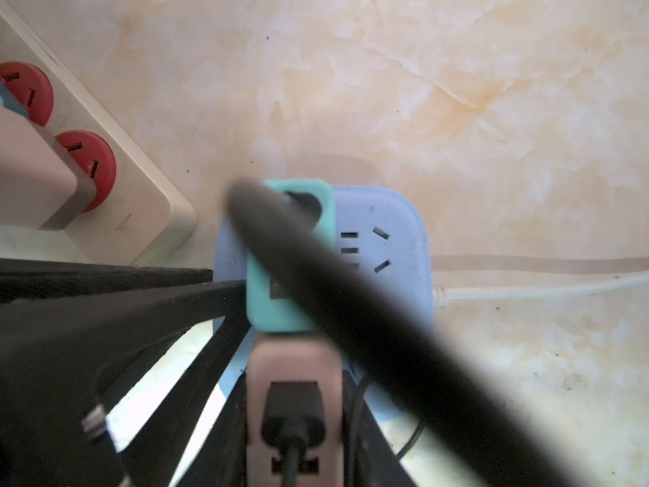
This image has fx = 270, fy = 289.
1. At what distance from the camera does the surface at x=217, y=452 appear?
6.2 centimeters
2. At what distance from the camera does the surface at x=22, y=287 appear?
7.1 centimeters
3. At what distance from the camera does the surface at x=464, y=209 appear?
16.2 centimeters
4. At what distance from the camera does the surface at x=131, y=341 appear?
6.1 centimeters
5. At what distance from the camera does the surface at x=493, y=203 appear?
16.4 centimeters
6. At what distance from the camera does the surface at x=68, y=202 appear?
10.0 centimeters
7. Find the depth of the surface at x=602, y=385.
16.5 centimeters
